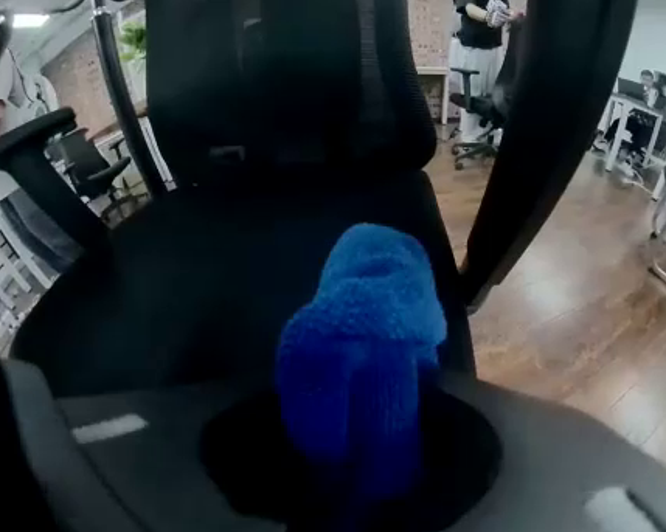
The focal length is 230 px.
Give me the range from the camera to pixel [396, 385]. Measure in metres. Approx. 0.066 m
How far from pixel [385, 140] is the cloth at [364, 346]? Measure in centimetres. Approx. 29.1 cm
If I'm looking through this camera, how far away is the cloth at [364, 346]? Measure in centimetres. Approx. 6.8 cm
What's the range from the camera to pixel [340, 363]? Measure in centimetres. Approx. 6.8 cm
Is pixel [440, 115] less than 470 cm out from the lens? Yes
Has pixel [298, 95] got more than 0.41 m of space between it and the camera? No
